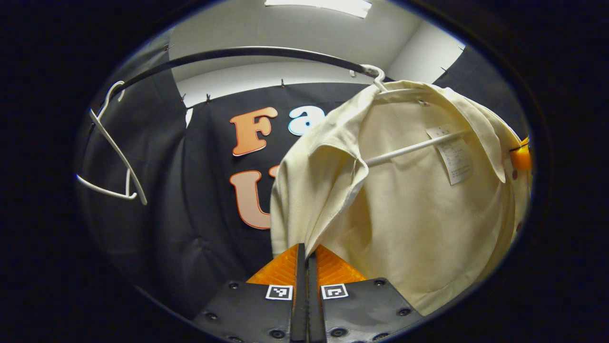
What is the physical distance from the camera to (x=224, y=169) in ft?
2.341

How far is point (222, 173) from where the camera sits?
2.329ft

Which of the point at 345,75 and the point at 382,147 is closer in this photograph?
the point at 382,147

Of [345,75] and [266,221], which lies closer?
[266,221]

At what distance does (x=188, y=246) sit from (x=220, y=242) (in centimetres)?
18.6

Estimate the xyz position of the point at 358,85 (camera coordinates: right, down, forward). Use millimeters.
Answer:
(363, -667, 819)

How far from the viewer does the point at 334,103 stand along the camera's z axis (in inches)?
31.67

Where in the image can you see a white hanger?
[409,149]

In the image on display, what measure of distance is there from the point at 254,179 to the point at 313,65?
1.695 meters

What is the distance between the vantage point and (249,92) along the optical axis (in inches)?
34.02

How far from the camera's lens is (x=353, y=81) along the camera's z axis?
53.65 inches

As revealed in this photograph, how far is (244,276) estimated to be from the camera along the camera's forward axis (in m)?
0.581

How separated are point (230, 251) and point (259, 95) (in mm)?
1061

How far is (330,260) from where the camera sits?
10.0cm

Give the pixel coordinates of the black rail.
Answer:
(247, 53)

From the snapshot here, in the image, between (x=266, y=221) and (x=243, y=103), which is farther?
(x=243, y=103)

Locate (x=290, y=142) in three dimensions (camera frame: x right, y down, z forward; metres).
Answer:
(-0.069, -0.175, 0.732)

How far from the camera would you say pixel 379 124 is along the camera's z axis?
0.164 metres

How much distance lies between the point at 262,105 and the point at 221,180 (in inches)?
21.79
